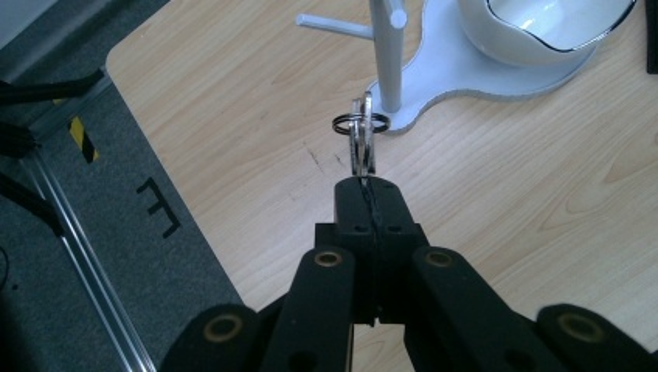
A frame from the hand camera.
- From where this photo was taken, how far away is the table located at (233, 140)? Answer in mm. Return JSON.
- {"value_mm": 377}
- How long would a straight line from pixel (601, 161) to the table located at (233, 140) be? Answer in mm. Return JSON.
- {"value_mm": 364}
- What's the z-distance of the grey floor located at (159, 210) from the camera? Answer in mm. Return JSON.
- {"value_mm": 1059}
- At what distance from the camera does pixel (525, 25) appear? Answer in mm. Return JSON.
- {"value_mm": 323}
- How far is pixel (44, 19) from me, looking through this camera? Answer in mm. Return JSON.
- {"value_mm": 1152}
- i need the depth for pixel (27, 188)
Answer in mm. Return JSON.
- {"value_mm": 1062}
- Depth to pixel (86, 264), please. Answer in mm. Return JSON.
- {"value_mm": 1081}
